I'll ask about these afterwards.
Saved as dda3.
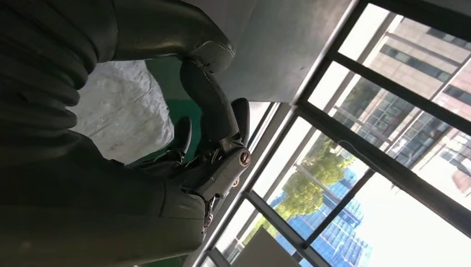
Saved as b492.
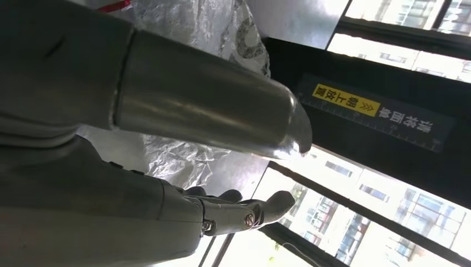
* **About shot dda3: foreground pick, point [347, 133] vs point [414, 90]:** point [414, 90]
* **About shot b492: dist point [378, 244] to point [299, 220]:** 0.48 metres
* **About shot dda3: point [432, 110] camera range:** 1.27 metres
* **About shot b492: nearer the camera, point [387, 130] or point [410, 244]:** point [387, 130]
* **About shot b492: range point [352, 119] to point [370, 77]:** 0.06 metres
